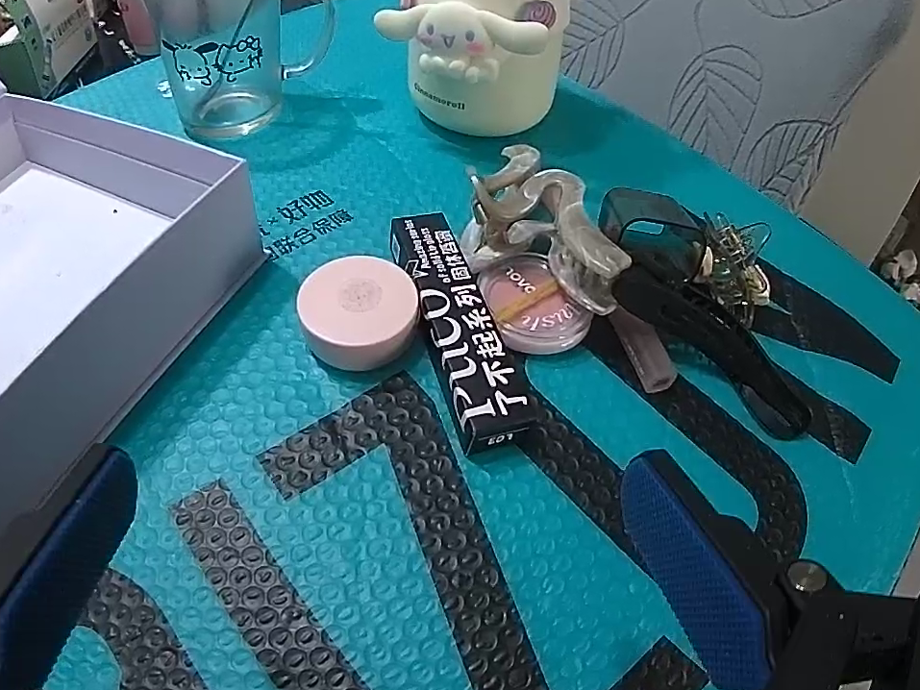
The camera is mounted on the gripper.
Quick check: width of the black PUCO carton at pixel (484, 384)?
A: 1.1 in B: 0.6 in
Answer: A
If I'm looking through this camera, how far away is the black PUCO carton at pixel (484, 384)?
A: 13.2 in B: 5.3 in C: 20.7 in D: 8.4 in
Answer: D
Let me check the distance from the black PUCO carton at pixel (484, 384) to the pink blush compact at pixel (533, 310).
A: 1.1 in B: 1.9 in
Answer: B
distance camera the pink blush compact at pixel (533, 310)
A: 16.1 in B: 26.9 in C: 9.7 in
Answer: C
